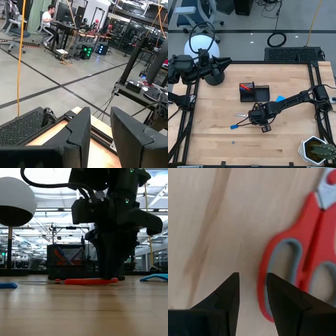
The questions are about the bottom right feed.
- lateral move to align with the red-handled scissors at pixel (x=307, y=261) (cm; positive means left): -4.4
- forward distance from the fingertips along the approach axis to the red-handled scissors at pixel (x=307, y=261) (cm): 1.1
